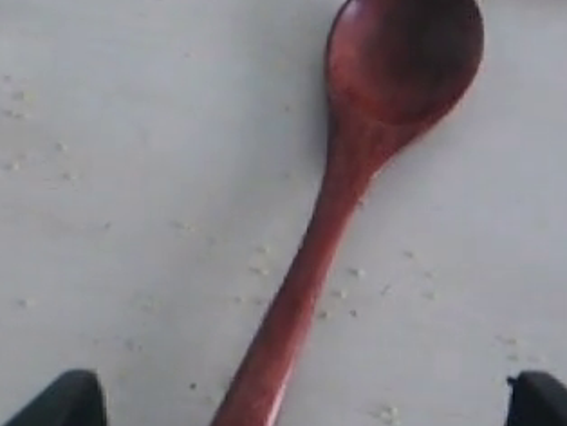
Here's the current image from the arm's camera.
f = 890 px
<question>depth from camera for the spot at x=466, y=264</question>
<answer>About 9.3 inches from the camera.</answer>
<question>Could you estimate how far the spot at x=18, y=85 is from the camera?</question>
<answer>9.8 inches.</answer>
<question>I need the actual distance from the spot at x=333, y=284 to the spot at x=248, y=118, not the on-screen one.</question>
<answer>Approximately 2.2 inches.</answer>
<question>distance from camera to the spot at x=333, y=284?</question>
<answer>About 9.0 inches from the camera.</answer>
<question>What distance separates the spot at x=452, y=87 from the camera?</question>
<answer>Estimated at 9.7 inches.</answer>
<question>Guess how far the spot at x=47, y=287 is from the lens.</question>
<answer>8.7 inches, roughly.</answer>
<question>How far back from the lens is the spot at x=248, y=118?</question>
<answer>I'd say 9.9 inches.</answer>
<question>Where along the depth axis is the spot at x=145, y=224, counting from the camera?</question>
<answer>Somewhere near 9.1 inches.</answer>
